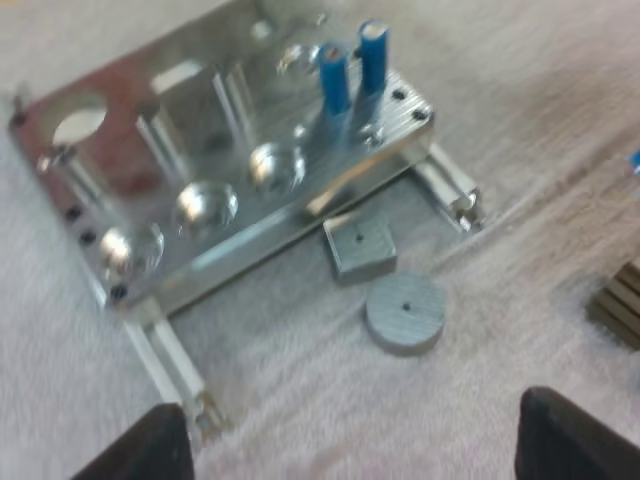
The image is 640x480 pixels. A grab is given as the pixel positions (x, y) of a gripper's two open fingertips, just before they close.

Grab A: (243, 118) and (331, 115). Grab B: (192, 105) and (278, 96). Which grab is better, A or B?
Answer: B

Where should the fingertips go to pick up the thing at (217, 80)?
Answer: [[208, 107], [263, 99]]

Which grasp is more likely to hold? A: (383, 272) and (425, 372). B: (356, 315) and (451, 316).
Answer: B

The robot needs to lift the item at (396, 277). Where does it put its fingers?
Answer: [[349, 313], [459, 326]]

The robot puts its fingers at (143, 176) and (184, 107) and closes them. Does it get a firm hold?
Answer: Yes

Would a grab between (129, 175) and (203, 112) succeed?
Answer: Yes

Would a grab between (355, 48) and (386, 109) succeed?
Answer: No

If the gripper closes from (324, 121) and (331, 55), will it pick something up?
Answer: Yes

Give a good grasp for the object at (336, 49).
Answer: [[304, 61], [366, 114]]

